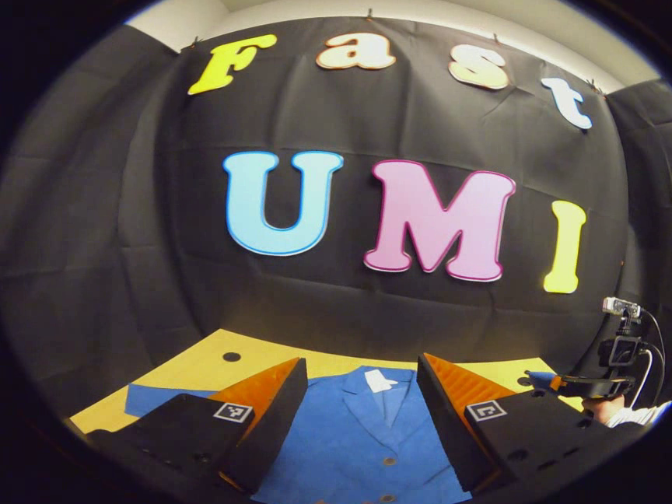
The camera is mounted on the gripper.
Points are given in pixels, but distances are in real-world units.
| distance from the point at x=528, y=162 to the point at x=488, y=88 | 27.8 cm |
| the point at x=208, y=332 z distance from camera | 83.1 cm |
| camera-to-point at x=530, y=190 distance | 48.9 cm |
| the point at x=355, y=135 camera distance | 58.1 cm |
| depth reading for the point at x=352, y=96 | 55.9 cm |
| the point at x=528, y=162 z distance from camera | 47.8 cm |
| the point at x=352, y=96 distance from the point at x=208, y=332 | 102.5 cm |
